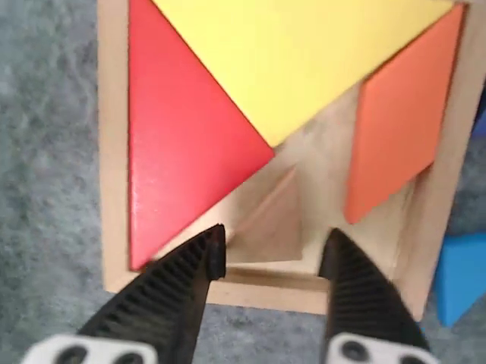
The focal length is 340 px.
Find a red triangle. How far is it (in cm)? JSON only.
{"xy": [182, 152], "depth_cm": 12.3}
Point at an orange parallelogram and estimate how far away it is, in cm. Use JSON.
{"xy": [396, 128], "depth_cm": 11.3}
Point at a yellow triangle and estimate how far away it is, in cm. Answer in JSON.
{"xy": [303, 54], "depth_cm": 11.0}
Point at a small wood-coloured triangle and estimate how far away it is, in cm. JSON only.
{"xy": [270, 227], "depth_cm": 12.9}
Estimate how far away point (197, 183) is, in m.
0.13
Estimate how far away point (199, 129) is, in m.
0.12
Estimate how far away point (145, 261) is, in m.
0.14
